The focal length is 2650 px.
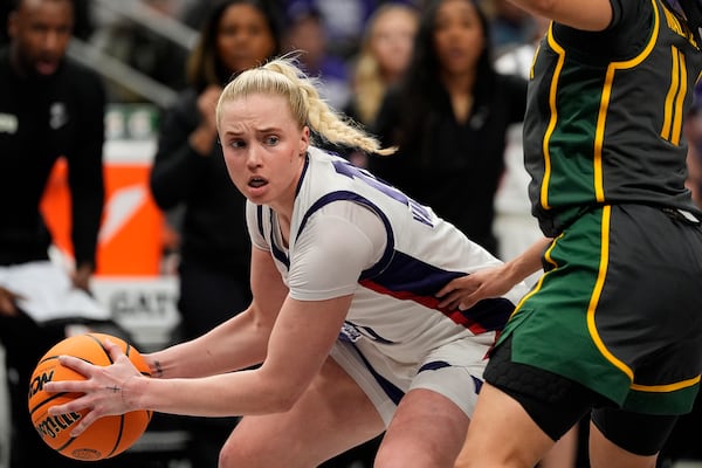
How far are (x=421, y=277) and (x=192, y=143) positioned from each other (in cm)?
456

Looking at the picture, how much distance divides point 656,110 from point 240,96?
1178mm

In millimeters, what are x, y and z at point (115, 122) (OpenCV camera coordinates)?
(-1361, -645, 15328)

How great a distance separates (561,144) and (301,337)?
0.89 meters

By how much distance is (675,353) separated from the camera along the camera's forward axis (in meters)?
7.16

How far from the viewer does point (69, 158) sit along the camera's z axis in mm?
13055

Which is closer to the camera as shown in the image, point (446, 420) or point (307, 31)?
point (446, 420)

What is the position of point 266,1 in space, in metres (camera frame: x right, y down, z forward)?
(-0.42, -1.14, 13.06)

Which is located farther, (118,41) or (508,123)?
(118,41)

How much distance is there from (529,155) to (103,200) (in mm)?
6164

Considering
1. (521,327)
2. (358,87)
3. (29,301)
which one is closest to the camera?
(521,327)

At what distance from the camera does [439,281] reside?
7.92 meters

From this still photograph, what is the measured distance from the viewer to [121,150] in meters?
14.9

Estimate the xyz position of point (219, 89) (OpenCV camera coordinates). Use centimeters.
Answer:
(-61, -67, 1236)

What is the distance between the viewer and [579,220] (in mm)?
7055

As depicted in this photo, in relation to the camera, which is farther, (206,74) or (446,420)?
(206,74)

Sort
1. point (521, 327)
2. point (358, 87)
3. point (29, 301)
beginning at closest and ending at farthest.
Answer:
1. point (521, 327)
2. point (29, 301)
3. point (358, 87)

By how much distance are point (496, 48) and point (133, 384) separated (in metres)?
11.7

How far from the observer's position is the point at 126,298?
45.1ft

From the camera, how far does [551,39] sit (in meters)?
7.11

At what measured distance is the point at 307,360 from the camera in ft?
24.1

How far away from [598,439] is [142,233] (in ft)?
23.6

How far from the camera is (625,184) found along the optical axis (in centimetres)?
699
